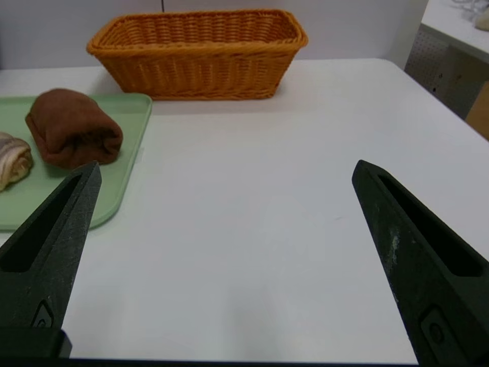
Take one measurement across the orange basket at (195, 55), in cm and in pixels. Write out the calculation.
Real span ≈ 25.6 cm
Edge pixels: (95, 56), (295, 54)
Span in pixels = √((295 - 95)² + (56 - 54)²) = 200 px
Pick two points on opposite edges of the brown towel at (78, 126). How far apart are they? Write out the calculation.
Real span ≈ 8.1 cm
Edge pixels: (37, 146), (106, 114)
Span in pixels = √((106 - 37)² + (146 - 114)²) = 76 px
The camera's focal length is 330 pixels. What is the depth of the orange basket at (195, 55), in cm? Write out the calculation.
Distance = focal length · real span / span in pixels = 330 · 25.6 / 200 = 42.2 cm
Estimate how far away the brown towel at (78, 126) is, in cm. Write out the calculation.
Distance = focal length · real span / span in pixels = 330 · 8.1 / 76 = 35.2 cm
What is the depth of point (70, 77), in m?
0.595
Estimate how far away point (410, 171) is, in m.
0.341
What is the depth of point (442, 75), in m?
0.832
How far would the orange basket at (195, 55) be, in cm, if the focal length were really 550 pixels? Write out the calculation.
Distance = focal length · real span / span in pixels = 550 · 25.6 / 200 = 70.4 cm
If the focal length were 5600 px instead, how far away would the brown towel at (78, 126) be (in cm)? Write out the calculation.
Distance = focal length · real span / span in pixels = 5600 · 8.1 / 76 = 596.8 cm
